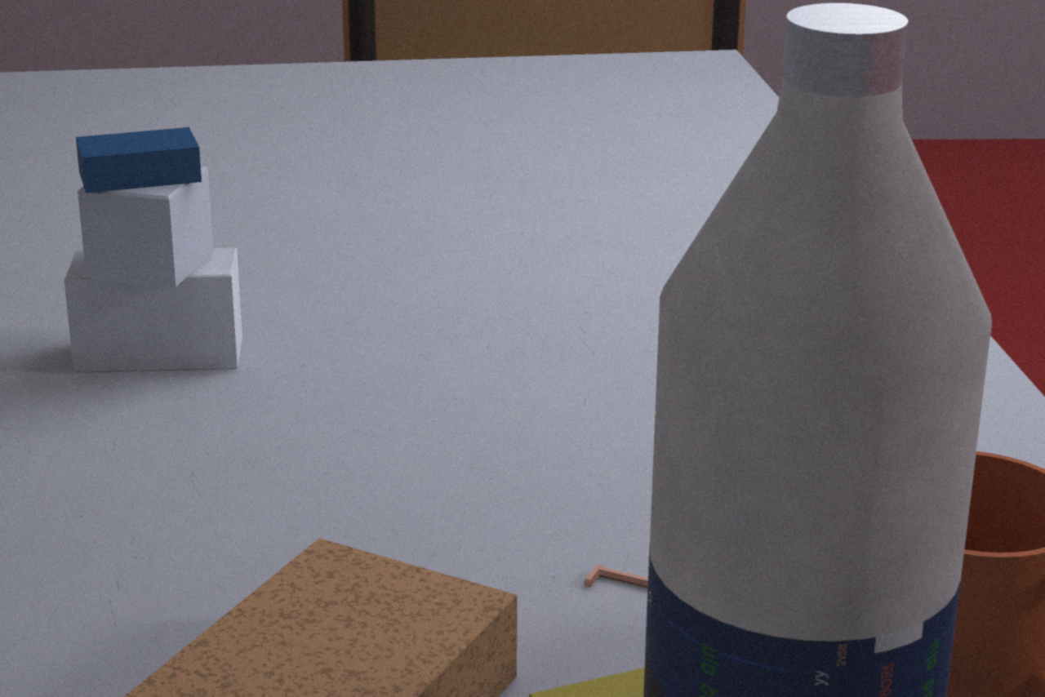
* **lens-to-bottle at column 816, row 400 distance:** 46.1 cm
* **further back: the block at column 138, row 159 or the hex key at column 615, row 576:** The block
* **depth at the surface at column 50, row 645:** 76.0 cm
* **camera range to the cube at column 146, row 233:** 95.2 cm
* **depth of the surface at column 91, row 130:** 137.9 cm
